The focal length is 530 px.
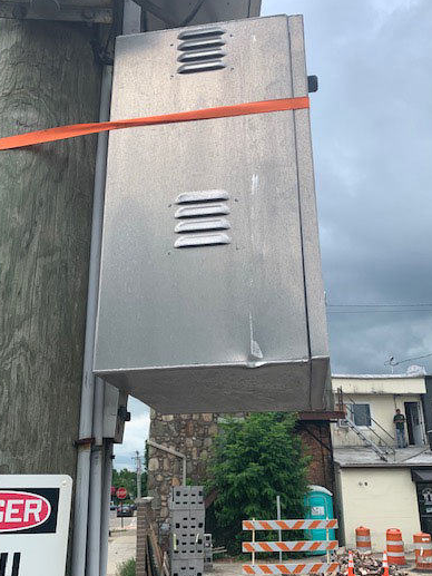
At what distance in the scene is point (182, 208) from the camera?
4.46 feet

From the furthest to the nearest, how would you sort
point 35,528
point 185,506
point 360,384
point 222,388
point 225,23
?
point 360,384 > point 185,506 > point 225,23 > point 222,388 > point 35,528

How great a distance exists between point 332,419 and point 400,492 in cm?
304

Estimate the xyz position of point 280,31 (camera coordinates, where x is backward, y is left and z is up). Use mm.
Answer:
(-1571, -186, 739)

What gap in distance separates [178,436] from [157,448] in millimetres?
690

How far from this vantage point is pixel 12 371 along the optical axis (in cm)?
111

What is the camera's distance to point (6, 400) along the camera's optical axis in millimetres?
1086

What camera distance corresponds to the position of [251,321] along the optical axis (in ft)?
3.94

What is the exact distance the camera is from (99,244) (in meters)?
1.38

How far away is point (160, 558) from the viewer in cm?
987

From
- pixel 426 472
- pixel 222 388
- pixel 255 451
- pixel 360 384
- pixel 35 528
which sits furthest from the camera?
pixel 360 384

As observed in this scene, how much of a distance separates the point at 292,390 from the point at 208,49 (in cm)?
101

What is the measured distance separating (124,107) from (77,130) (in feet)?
0.65

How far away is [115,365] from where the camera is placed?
1.20 m

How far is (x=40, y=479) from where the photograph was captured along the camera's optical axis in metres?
1.07

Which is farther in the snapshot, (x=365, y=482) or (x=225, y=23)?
(x=365, y=482)

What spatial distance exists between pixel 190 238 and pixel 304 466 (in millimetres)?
14105

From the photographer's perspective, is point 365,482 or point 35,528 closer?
point 35,528

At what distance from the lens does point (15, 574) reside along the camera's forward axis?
1004 millimetres

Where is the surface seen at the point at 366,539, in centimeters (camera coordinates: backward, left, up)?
(-1365, -400, -667)

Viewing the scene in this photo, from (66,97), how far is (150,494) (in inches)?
576

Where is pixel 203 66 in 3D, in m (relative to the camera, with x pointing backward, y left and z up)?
(-1.57, 0.04, 0.64)

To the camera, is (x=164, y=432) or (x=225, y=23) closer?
(x=225, y=23)
